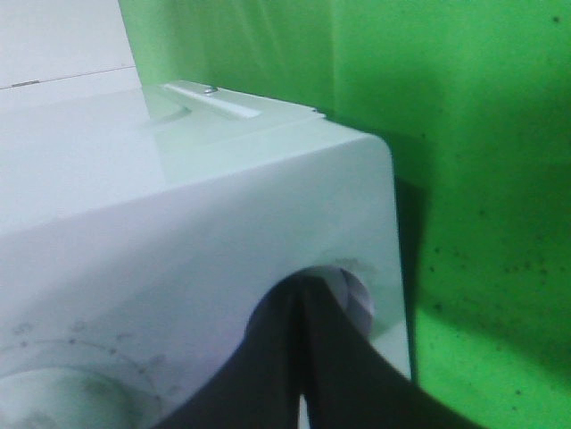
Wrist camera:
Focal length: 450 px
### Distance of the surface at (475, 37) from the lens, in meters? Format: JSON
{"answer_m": 0.095}

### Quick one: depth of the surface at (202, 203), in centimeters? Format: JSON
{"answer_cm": 9.4}

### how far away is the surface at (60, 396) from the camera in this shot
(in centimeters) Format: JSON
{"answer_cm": 8.7}

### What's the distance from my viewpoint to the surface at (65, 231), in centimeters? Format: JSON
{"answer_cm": 8.5}

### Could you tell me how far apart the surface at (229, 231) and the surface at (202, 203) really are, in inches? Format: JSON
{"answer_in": 0.3}

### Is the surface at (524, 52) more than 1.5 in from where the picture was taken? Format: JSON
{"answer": true}

